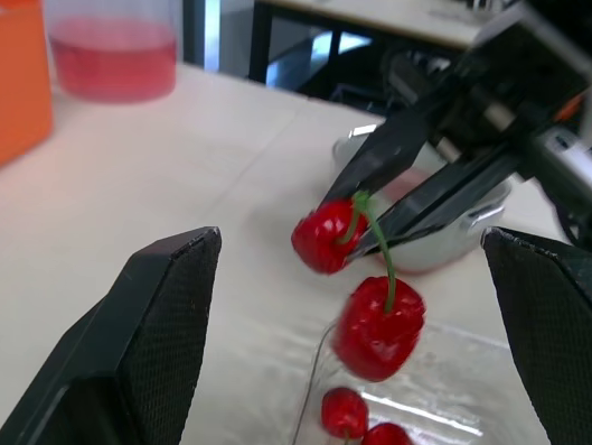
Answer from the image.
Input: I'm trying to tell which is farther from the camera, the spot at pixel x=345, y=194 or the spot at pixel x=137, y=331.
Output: the spot at pixel x=345, y=194
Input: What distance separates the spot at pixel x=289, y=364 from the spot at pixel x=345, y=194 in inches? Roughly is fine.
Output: about 8 inches
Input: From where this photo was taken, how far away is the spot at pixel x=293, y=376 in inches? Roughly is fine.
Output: about 12 inches
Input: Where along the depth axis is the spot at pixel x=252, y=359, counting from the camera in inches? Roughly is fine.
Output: about 12 inches
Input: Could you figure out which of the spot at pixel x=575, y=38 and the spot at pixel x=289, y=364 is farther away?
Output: the spot at pixel x=289, y=364
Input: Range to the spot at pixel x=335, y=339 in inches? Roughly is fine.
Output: about 5 inches
